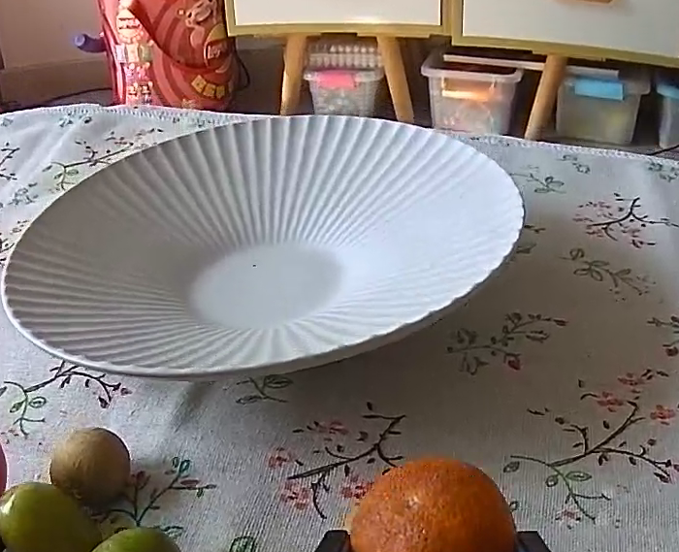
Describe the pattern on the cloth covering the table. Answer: Branches with pink flowers and green leaves
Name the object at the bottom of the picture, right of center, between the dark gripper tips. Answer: An orange
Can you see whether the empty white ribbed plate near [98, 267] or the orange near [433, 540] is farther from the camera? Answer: the empty white ribbed plate
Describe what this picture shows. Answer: An empty white ribbed dish sits on a floral tablecloth, with an orange and some other small fruits in front of it and storage bins in the background.
